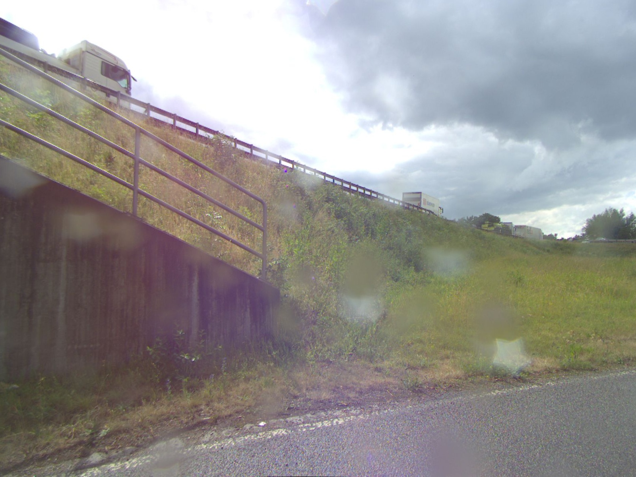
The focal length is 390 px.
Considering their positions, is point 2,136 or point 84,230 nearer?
point 84,230

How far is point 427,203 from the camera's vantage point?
52658mm

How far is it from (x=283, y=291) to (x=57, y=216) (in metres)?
3.61

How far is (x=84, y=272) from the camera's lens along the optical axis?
4.65 meters

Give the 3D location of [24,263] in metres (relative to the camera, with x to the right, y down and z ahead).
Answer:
(-3.36, 0.27, 4.37)

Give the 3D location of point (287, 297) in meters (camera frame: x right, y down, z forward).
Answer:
(-0.54, 1.00, 6.96)

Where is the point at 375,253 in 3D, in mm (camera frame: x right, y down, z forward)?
(1796, 447, 12444)

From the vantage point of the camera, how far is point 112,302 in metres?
4.78

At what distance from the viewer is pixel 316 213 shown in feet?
49.7

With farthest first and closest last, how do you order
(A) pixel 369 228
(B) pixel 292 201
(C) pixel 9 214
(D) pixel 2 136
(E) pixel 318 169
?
1. (E) pixel 318 169
2. (A) pixel 369 228
3. (B) pixel 292 201
4. (D) pixel 2 136
5. (C) pixel 9 214

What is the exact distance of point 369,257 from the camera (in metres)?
13.6

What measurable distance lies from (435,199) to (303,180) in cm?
3919

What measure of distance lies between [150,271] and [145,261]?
151 millimetres

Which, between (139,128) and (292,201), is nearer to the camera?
(139,128)

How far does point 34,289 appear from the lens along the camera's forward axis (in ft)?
14.4

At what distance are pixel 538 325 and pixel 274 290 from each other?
5.23m

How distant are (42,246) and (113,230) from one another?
77 centimetres

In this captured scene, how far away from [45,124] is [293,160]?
15.8 meters

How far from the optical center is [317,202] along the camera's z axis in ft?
59.5

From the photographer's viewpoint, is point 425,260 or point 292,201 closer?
point 292,201

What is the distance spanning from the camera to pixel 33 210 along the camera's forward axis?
444 centimetres

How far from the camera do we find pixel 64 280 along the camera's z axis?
14.9 feet

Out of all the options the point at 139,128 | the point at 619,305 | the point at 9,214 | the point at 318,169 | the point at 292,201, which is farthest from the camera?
the point at 318,169
